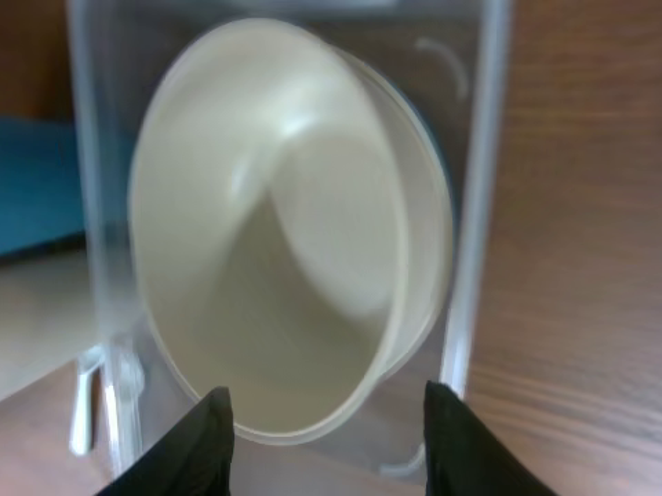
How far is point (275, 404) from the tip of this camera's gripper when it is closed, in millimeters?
130

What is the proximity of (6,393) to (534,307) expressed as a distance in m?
0.309

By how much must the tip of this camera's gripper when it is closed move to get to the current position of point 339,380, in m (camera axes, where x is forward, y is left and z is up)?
(0.126, -0.008, -0.031)

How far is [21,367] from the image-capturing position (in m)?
0.258

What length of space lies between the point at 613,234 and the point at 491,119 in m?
0.084

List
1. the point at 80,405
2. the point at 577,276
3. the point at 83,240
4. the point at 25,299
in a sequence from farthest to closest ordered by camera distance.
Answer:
1. the point at 80,405
2. the point at 83,240
3. the point at 25,299
4. the point at 577,276

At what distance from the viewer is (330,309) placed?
0.262 m

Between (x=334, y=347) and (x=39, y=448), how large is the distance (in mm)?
420

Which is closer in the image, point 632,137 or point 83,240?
point 632,137

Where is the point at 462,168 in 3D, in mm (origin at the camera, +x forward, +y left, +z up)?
(247, -72, 43)

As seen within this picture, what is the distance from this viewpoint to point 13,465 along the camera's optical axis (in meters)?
0.498

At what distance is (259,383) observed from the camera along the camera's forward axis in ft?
0.744

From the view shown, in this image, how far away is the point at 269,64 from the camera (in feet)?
0.684

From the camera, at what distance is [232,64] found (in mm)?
205

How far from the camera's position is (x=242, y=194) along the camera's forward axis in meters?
0.263

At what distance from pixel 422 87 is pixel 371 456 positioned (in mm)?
243

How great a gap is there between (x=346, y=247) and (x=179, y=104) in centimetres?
11.7

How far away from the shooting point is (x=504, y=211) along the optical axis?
0.802 ft

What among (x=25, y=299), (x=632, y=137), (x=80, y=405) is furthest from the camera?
(x=80, y=405)

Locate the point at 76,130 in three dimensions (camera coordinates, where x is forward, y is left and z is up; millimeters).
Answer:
(297, 174, 80)

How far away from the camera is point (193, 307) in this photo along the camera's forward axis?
0.245m

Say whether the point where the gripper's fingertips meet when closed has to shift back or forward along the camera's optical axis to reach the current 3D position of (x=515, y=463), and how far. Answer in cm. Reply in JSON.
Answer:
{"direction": "back", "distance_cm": 3.2}

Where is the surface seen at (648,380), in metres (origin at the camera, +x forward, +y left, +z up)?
(0.236, -0.165, -0.069)

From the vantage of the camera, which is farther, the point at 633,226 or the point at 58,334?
the point at 58,334

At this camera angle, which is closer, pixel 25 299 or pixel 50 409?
pixel 25 299

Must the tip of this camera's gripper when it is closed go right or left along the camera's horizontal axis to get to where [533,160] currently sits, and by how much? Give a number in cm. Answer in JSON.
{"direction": "right", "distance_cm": 10.8}

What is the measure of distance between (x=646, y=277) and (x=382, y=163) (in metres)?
0.143
